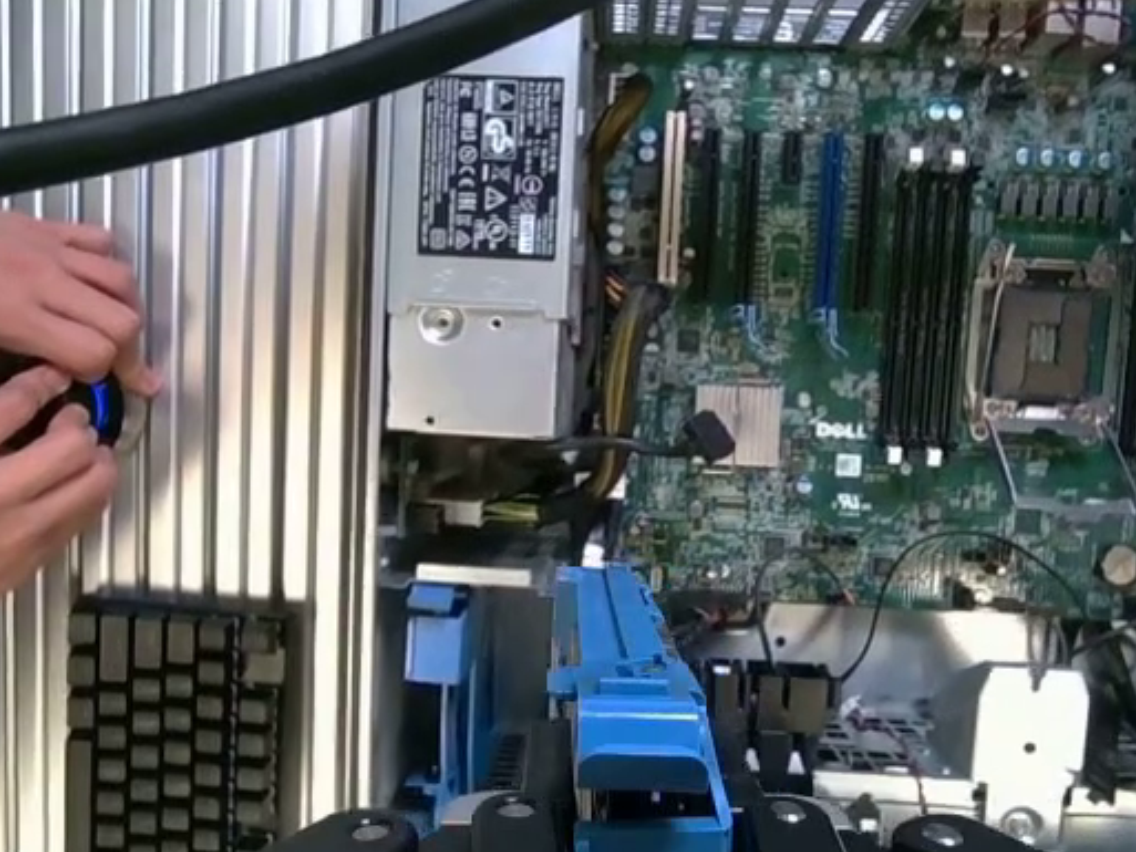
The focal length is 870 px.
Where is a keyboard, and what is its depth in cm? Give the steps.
Position in the image: (173, 689)
Opposite edges: (66, 774), (275, 777)
Apparent span = √((275 - 66)² + (777 - 774)²) = 209 px
Actual span ≈ 12.0 cm
Depth = focal length · actual span / apparent span = 870 · 12.0 / 209 = 50.0 cm
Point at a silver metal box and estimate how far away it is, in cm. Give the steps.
Position in the image: (483, 175)
Opposite edges: (388, 227), (581, 227)
Apparent span = 581 - 388 = 193 px
Actual span ≈ 7.0 cm
Depth = focal length · actual span / apparent span = 870 · 7.0 / 193 = 31.6 cm
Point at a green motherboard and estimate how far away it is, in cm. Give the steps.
Position in the image: (847, 191)
Opposite edges: (923, 36), (923, 534)
Apparent span = 534 - 36 = 498 px
Actual span ≈ 25.7 cm
Depth = focal length · actual span / apparent span = 870 · 25.7 / 498 = 44.9 cm
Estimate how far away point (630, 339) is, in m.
0.38
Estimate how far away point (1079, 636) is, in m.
0.48
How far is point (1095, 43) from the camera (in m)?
0.41
